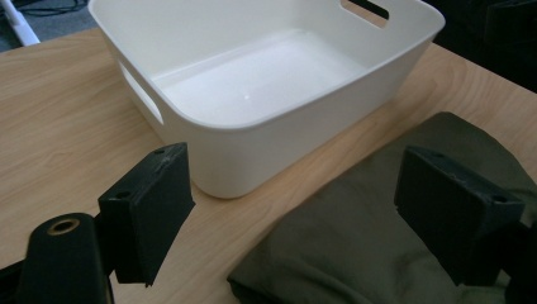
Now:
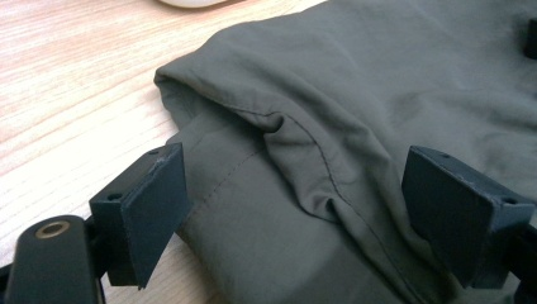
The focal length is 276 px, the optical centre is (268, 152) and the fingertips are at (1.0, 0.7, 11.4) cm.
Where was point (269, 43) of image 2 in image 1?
[297, 233]
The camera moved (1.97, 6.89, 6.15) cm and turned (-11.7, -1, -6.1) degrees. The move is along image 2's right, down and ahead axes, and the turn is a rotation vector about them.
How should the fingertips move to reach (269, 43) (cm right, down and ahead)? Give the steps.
Same point in image 1: (297, 233)
Lens distortion: small
With the camera's turn undone = (297, 233) rotated by (11.7, 1, 6.1) degrees = (295, 177)
Shift in y = 177 - 43 = 134 px
Pixels from centre = 177 - 152 = 25 px
Depth = (focal length * move down - pixels from centre * move ahead) / shift = (276 * 6.89 - 25 * 6.15) / 134 = (1901.64 - 153.75) / 134 = 1747.89 / 134 = 13.0 cm
Right of the camera = (x - centre x) * depth / focal length = (269 - 268) * 13.0 / 276 = 0.0 cm
Down from the camera = (y - centre y) * depth / focal length = (43 - 152) * 13.0 / 276 = -5.1 cm
From the fingertips = (right, down, depth) - fingertips = (0.0, -5.1, 13.0) - (1.0, 0.7, 11.4) = (-1.0, -5.8, 1.6) cm
Is that point where the fingertips would close? no
